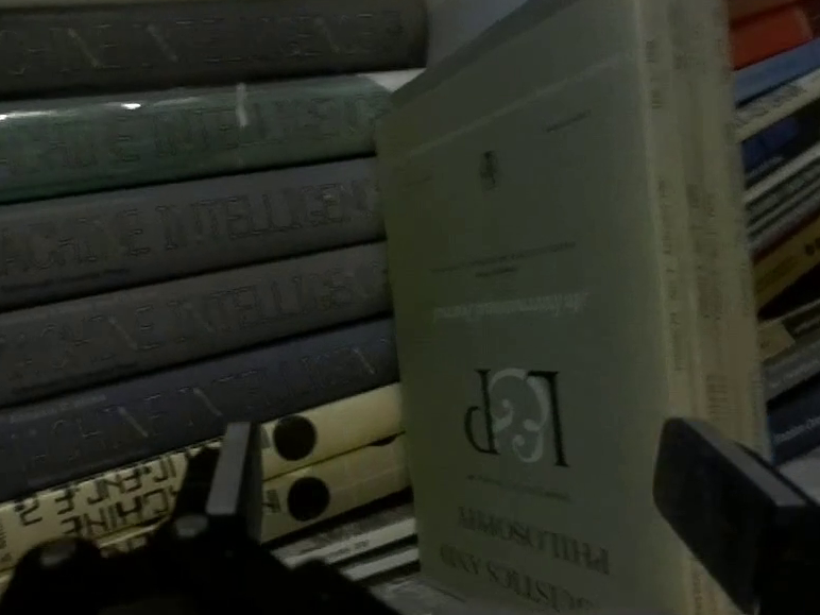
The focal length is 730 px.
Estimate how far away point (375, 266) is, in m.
0.375
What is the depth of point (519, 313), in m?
0.279
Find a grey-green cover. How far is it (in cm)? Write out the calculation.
Location: (48, 148)
Opposite edges: (157, 91), (164, 180)
Span in the image = sqrt((164 - 157)^2 + (180 - 91)^2) = 89 px
True span ≈ 4.0 cm
Distance = focal length * true span / span in the image = 730 * 4.0 / 89 = 32.8 cm
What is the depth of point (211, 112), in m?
0.339
